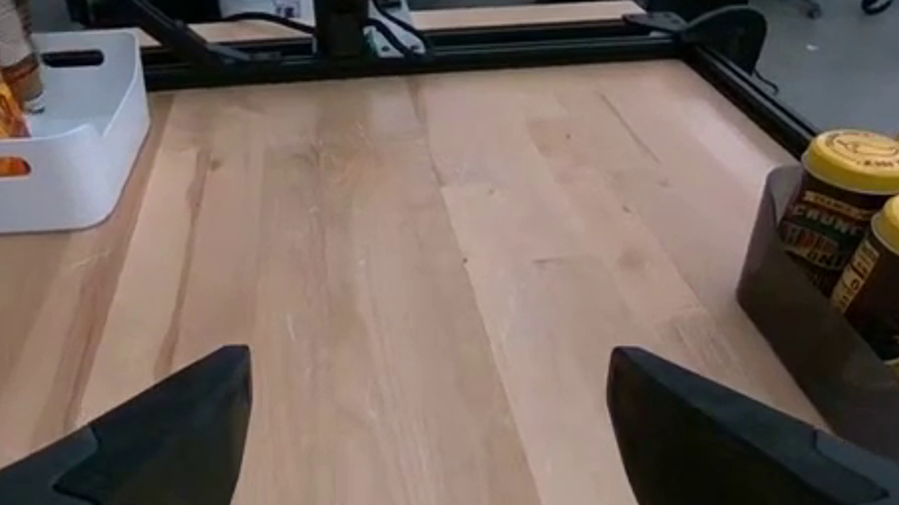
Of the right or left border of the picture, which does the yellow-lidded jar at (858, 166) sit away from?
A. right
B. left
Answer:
B
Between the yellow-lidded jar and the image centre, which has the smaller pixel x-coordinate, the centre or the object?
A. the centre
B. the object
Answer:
A
